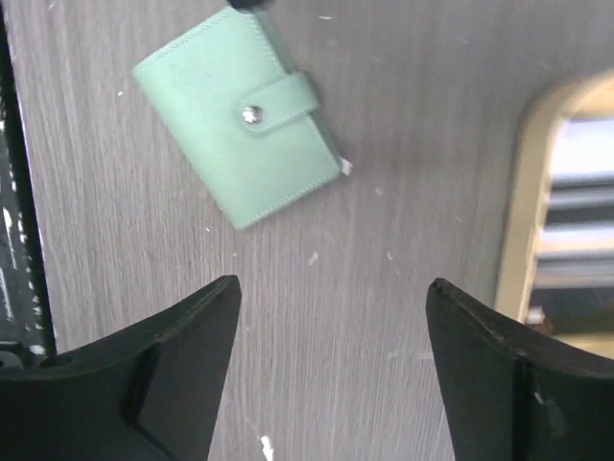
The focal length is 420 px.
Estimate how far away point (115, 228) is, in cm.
26.2
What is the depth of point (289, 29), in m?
0.229
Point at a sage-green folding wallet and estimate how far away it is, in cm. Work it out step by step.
Pixel: (234, 101)
Opposite edges: (191, 31), (297, 198)
Span in the image = sqrt((297 - 191)^2 + (198 - 31)^2) = 198 px
Physical span ≈ 10.1 cm
Distance = focal length * physical span / span in the image = 420 * 10.1 / 198 = 21.4 cm
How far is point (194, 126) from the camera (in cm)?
22.6
